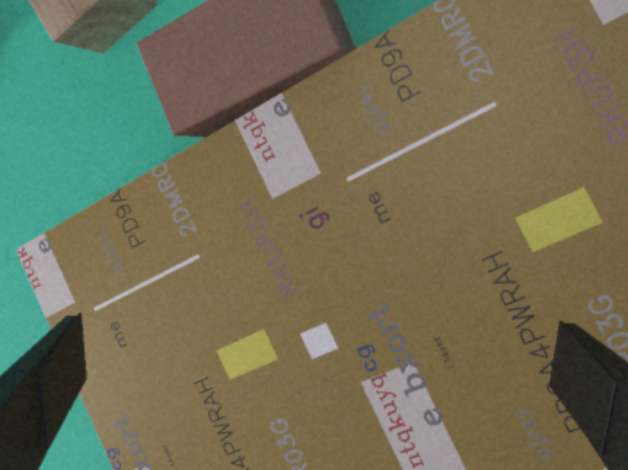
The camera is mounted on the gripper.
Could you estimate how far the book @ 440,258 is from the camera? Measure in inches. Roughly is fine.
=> 7 in
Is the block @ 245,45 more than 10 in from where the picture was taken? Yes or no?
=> No
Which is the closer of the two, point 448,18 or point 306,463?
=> Point 448,18
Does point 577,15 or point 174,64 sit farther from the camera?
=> Point 174,64
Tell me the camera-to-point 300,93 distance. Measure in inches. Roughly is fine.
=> 7 in
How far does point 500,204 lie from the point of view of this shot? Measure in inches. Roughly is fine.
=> 7 in
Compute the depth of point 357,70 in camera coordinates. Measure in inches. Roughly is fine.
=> 7 in
